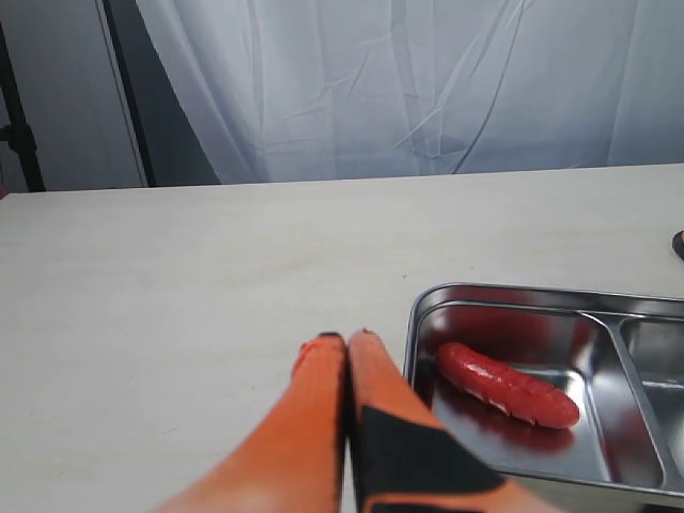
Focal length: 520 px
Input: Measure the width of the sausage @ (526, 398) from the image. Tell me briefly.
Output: 1.0 inches
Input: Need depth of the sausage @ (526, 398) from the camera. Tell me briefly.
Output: Its depth is about 13.3 inches.
